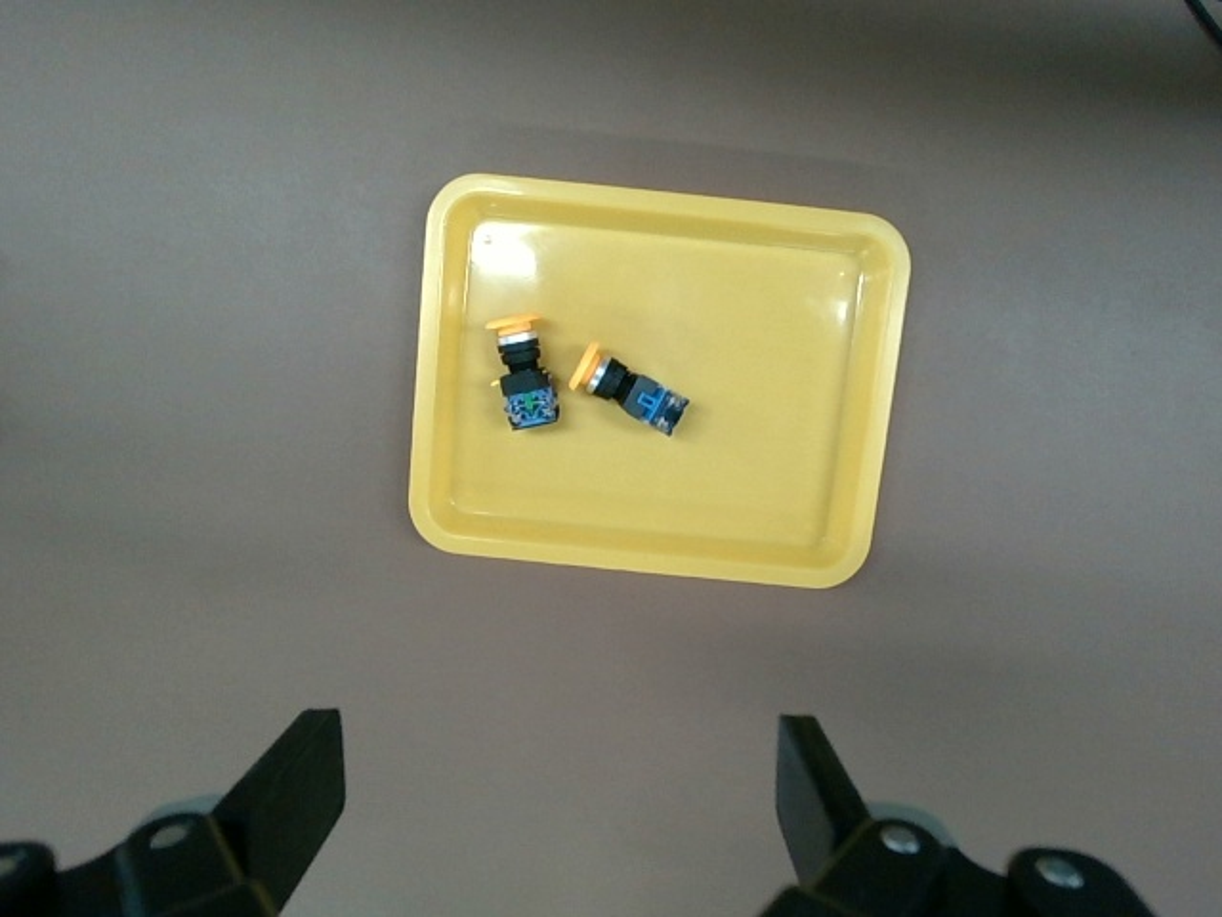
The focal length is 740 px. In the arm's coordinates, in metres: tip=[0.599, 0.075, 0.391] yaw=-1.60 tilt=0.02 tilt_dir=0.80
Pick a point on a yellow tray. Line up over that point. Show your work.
Yellow tray: at (842, 383)
Spot straight below the gripper: (605, 487)
Error right in the picture ~ 0.178 m
Error up in the picture ~ 0.076 m
Picture right, in the arm's axes = (cos(yaw), sin(yaw)) = (cos(-1.60), sin(-1.60)) = (-0.029, -1.000)
Picture up, in the arm's axes = (-sin(yaw), cos(yaw)) = (1.000, -0.029)
Move = error right * picture right + error up * picture up = 0.178 * (-0.029, -1.000) + 0.076 * (1.000, -0.029) = (0.071, -0.180) m
Goal = tip + move = (0.599, 0.075) + (0.071, -0.180) = (0.670, -0.105) m
Distance to move = sqrt(0.071**2 + (-0.180)**2) = 0.193 m
Already lined up (within 0.02 m)? 0.193 >= 0.02, so no
